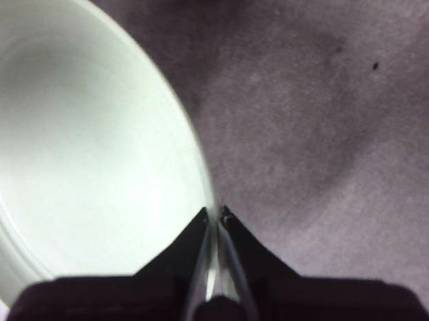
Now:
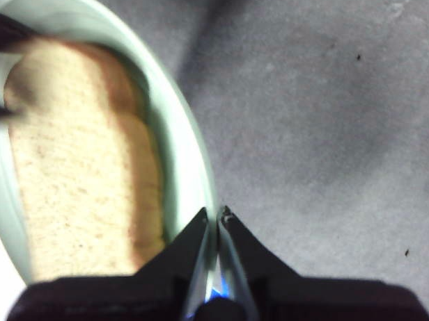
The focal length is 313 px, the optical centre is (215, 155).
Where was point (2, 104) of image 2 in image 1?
out of view
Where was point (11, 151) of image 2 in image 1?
out of view
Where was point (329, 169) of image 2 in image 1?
[334, 214]
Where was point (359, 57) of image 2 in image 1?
[375, 65]
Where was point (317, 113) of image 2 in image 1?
[318, 141]
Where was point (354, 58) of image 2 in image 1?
[369, 67]
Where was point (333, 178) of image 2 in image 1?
[338, 226]
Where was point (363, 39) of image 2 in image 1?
[383, 40]
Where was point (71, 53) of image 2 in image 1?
out of view
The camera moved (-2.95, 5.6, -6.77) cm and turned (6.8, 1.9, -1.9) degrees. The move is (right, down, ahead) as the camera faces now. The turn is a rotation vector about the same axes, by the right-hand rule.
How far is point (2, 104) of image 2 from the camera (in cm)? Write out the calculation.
Match in image 1: out of view, so can't triangulate
Depth by eye ~ 18.7 cm
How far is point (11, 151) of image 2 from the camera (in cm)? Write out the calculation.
Match in image 1: out of view, so can't triangulate
Depth by eye ~ 19.8 cm
